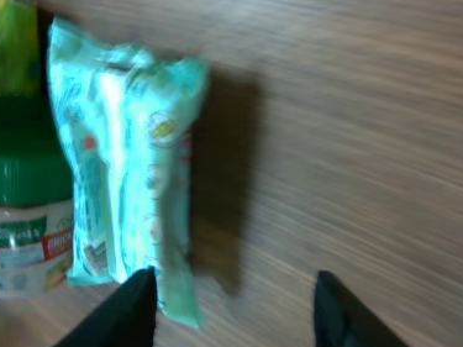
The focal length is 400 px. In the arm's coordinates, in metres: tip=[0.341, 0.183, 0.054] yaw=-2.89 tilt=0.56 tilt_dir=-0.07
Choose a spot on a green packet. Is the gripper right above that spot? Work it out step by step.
Green packet: pixel (127, 95)
Spot straight below the gripper: (326, 197)
Offset right in the image: about -0.064 m
Offset up in the image: about 0.037 m
Image right, in the arm's axes = (cos(yaw), sin(yaw)) = (cos(-2.89), sin(-2.89)) = (-0.969, -0.249)
Image up, in the arm's axes = (-sin(yaw), cos(yaw)) = (0.249, -0.969)
Move = offset right * image right + offset up * image up = -0.064 * (-0.969, -0.249) + 0.037 * (0.249, -0.969) = (0.071, -0.020) m
Goal = tip + move = (0.341, 0.183) + (0.071, -0.020) = (0.412, 0.163) m
Distance to move = sqrt(0.071^2 + (-0.020)^2) = 0.074 m
Lined up (within 0.02 m)? 0.074 >= 0.02, so no
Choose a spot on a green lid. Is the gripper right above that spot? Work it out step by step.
Green lid: pixel (4, 166)
Spot straight below the gripper: (326, 197)
Offset right in the image: about -0.118 m
Offset up in the image: about 0.006 m
Image right, in the arm's axes = (cos(yaw), sin(yaw)) = (cos(-2.89), sin(-2.89)) = (-0.969, -0.249)
Image up, in the arm's axes = (-sin(yaw), cos(yaw)) = (0.249, -0.969)
Move = offset right * image right + offset up * image up = -0.118 * (-0.969, -0.249) + 0.006 * (0.249, -0.969) = (0.116, 0.024) m
Goal = tip + move = (0.341, 0.183) + (0.116, 0.024) = (0.457, 0.207) m
Distance to move = sqrt(0.116^2 + 0.024^2) = 0.118 m
Lined up (within 0.02 m)? 0.118 >= 0.02, so no
